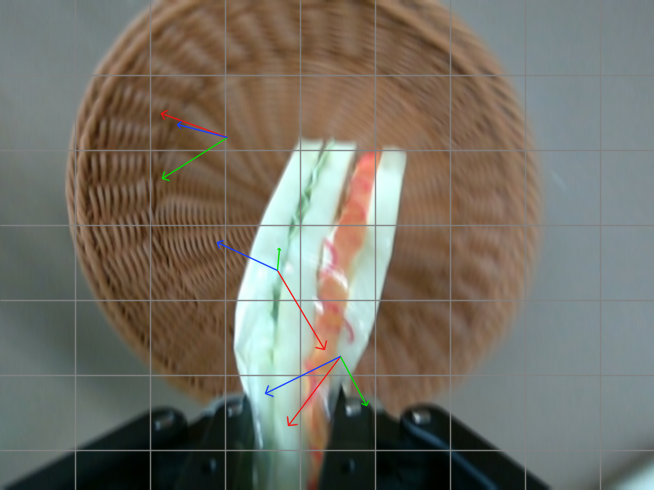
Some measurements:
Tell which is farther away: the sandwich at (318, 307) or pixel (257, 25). pixel (257, 25)
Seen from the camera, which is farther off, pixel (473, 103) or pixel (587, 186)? pixel (587, 186)
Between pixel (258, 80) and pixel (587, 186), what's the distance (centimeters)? 23.7cm
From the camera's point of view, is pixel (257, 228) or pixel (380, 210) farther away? pixel (257, 228)
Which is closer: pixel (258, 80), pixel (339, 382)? pixel (339, 382)
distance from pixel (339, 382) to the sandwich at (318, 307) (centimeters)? 2.4cm
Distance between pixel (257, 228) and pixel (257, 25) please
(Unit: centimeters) 13.2cm
